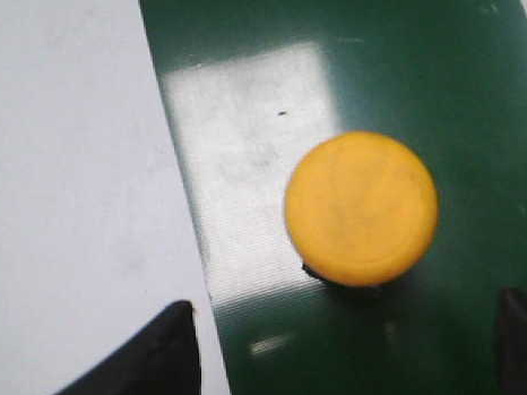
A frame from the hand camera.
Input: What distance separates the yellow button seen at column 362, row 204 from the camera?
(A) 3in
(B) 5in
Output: (B) 5in
